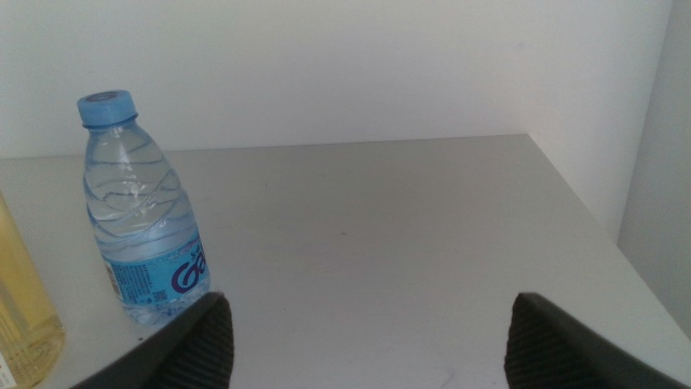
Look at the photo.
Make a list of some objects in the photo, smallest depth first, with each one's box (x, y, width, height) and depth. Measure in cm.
clear plastic water bottle: [78, 91, 131, 234]; 31.0 cm
yellow bottle: [0, 192, 65, 197]; 34.0 cm

